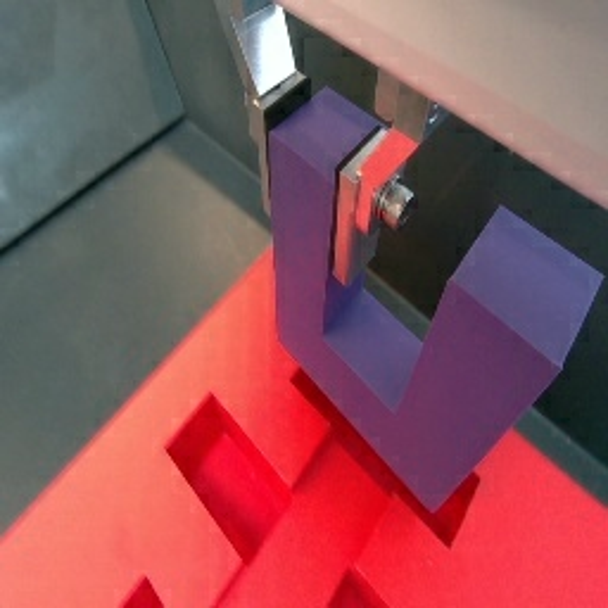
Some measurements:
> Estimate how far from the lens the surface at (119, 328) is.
29.8 cm
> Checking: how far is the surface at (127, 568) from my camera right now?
17.4 cm
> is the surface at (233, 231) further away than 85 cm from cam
Nope
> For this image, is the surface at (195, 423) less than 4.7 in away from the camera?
Nope
